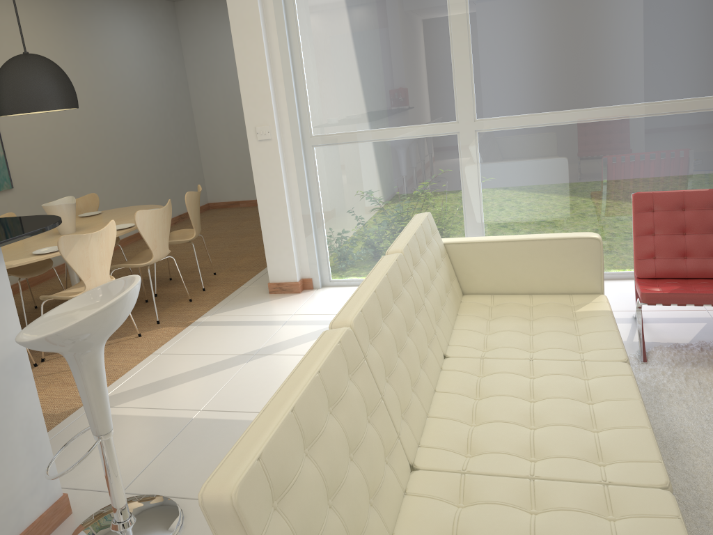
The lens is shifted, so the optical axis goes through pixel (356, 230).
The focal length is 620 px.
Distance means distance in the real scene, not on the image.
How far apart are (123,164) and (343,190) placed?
13.6ft

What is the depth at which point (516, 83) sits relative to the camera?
4.45 meters

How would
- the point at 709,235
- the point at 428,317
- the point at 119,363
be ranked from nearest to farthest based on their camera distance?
the point at 428,317 → the point at 709,235 → the point at 119,363

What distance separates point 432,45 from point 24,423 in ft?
11.6

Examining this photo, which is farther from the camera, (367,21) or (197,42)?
(197,42)

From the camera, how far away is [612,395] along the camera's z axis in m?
2.19

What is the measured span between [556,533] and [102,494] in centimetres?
202

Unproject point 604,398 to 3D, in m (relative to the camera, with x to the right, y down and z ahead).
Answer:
(0.88, 0.59, 2.18)

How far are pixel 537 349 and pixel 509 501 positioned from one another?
1025 mm

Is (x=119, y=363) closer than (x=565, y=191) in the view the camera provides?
Yes

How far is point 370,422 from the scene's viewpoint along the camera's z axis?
1.74m

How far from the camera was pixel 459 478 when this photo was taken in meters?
1.82

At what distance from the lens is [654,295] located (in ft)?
10.4

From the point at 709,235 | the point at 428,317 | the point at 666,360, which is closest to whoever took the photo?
the point at 428,317

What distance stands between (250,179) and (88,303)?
7.36 m

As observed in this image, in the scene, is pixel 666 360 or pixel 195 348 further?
pixel 195 348

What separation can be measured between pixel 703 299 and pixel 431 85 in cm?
240

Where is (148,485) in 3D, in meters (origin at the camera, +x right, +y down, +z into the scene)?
(-0.92, 1.13, 2.73)

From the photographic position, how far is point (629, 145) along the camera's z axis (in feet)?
14.3

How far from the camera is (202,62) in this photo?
9371mm

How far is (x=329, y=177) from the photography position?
5003 millimetres

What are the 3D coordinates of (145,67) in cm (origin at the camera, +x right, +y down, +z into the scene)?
(-290, -225, 847)

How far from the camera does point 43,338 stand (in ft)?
6.57
